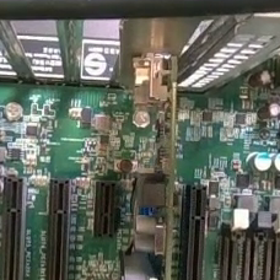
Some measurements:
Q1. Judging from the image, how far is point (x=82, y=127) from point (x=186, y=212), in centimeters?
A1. 6.1 centimeters

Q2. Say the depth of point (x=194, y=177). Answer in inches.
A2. 9.0 inches

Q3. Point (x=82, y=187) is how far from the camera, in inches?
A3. 8.7 inches

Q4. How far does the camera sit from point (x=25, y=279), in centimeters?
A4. 21.3 centimeters

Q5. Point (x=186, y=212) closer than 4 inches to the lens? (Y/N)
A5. N

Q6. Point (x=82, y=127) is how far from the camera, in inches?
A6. 8.8 inches

